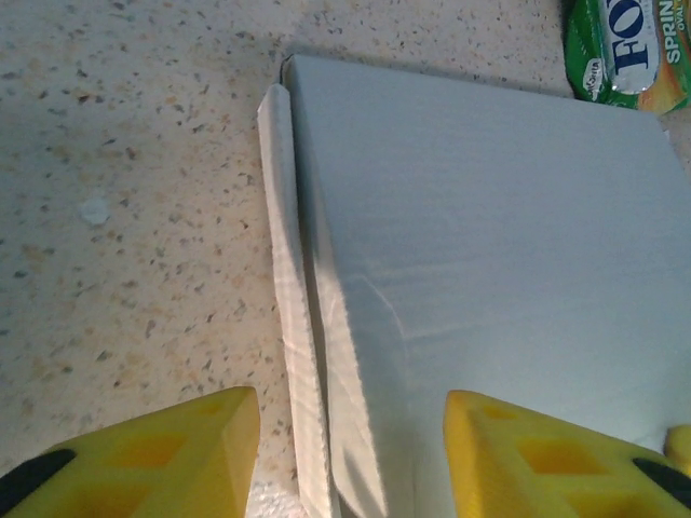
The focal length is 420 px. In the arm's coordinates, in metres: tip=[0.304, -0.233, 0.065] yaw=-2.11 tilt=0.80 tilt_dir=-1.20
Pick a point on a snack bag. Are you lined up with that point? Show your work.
Snack bag: pixel (627, 45)
Going straight down, the gripper lands at: (265, 380)
Offset right in the image: about 0.201 m
Offset up in the image: about 0.175 m
Image right, in the arm's axes = (cos(yaw), sin(yaw)) = (cos(-2.11), sin(-2.11)) = (-0.513, -0.858)
Image up, in the arm's axes = (-sin(yaw), cos(yaw)) = (0.858, -0.513)
Move = offset right * image right + offset up * image up = 0.201 * (-0.513, -0.858) + 0.175 * (0.858, -0.513) = (0.047, -0.262) m
Goal = tip + move = (0.304, -0.233) + (0.047, -0.262) = (0.351, -0.495) m
Distance to move = sqrt(0.047^2 + (-0.262)^2) = 0.266 m
Lined up (within 0.02 m)? 0.266 >= 0.02, so no
